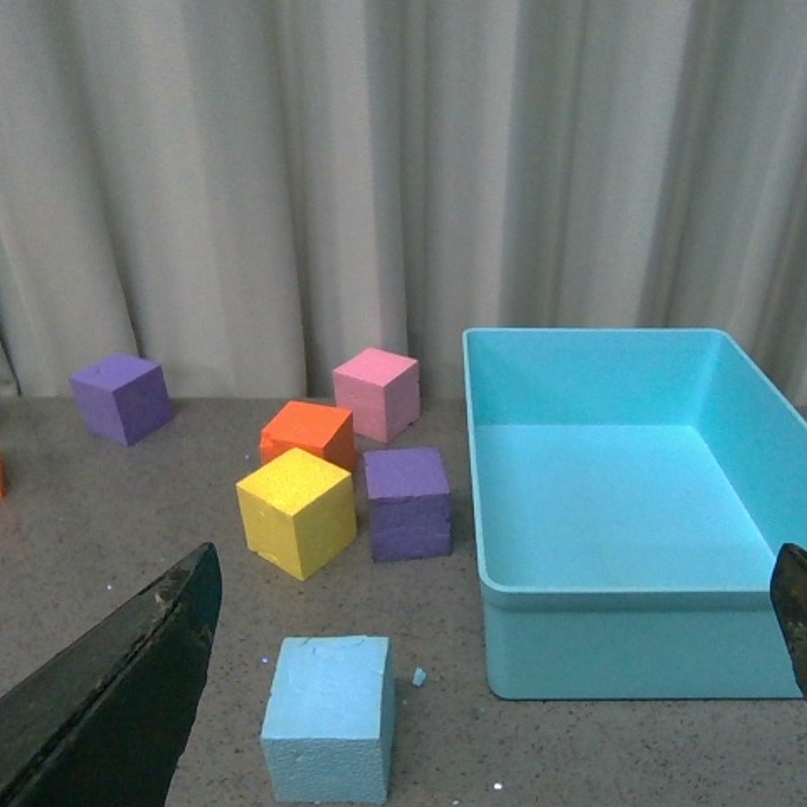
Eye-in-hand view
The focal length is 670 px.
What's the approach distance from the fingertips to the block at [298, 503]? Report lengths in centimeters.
approx. 28.3cm
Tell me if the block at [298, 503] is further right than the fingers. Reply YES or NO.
NO
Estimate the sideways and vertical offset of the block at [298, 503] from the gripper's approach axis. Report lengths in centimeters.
left by 9.6cm / down by 21.0cm
